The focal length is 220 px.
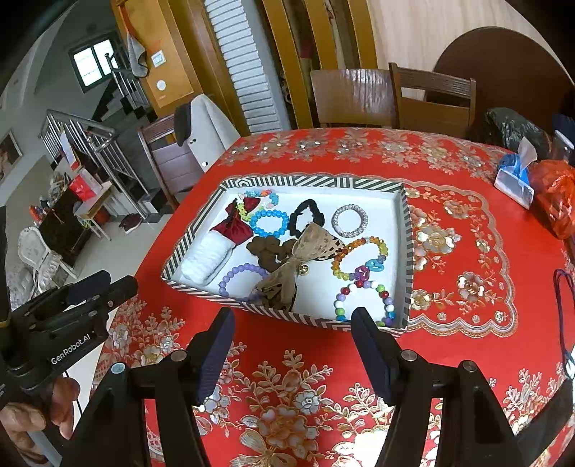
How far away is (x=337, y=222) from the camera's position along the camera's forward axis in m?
0.319

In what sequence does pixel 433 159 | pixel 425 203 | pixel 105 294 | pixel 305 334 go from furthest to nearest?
pixel 433 159 > pixel 425 203 > pixel 305 334 > pixel 105 294

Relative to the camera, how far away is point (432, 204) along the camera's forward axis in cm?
30.5

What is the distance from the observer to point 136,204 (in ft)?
5.990

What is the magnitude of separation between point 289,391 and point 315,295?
4.57 inches

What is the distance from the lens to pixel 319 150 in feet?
1.538

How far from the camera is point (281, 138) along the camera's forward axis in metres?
0.552

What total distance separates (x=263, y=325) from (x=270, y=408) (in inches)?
3.90

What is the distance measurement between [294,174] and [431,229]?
0.911 ft

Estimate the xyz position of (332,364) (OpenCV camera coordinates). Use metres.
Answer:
(0.044, 0.115, 0.210)

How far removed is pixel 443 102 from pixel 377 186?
85.7cm

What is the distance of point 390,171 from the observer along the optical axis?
1.232ft

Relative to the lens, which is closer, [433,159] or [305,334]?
[305,334]

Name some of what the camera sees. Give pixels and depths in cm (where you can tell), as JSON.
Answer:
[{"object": "tan bow", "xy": [298, 266], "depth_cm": 26.7}, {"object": "striped-rim white tray", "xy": [313, 180], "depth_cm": 34.5}, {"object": "multicolour bead bracelet", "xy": [363, 302]}, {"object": "blue bead bracelet", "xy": [270, 223]}, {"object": "tissue pack", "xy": [514, 180]}]

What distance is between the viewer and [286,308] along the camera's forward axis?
248 millimetres

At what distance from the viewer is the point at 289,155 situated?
482 millimetres

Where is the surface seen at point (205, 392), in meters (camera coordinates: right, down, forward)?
(-0.033, 0.054, 0.071)

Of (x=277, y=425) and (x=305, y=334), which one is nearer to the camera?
(x=277, y=425)
